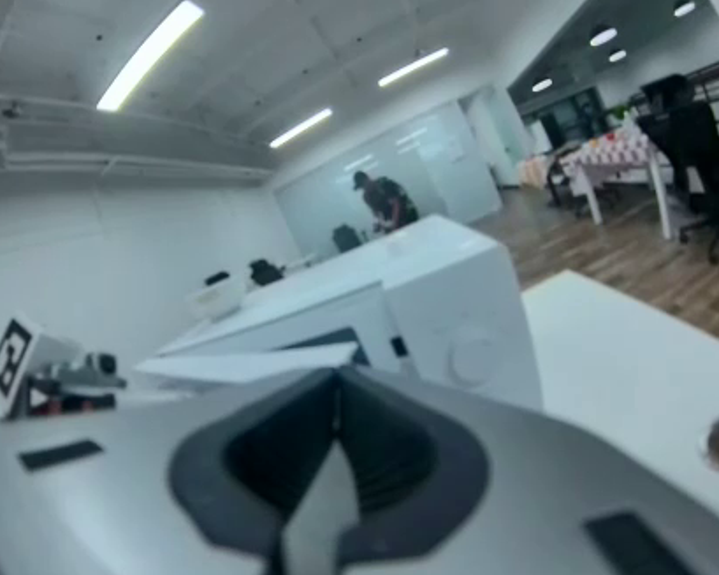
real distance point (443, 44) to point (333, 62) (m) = 2.34
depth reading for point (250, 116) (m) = 4.06
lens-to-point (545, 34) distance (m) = 2.12
